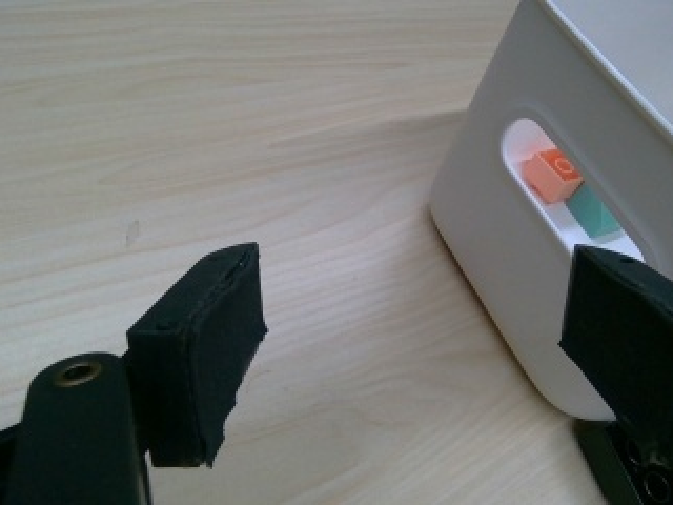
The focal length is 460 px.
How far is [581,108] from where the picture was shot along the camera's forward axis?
157 millimetres

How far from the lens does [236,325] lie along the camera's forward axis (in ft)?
0.286

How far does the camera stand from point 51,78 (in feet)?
0.974

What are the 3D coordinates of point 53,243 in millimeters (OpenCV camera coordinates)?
(-140, -5, 239)

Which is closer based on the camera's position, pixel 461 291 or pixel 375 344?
pixel 375 344

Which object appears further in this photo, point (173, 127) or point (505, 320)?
point (173, 127)

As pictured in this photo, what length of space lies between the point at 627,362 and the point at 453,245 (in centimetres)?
18.6

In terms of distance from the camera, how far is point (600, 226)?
28.9 cm

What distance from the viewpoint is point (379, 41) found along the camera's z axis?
38.5 cm

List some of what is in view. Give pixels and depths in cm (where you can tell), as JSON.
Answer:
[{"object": "orange-red brick", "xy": [554, 175], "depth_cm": 29.3}, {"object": "bare desk", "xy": [194, 127], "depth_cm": 29.6}, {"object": "bin", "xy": [665, 116]}]

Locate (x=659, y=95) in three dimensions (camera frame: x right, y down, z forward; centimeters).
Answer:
(23.2, -11.3, 30.7)

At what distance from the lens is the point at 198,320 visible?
7.3 cm

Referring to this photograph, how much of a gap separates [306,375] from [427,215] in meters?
0.130

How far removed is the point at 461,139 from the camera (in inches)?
9.00

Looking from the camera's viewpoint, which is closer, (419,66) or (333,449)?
(333,449)

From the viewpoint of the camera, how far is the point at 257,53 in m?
0.346

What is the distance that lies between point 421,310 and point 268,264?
8.8 centimetres
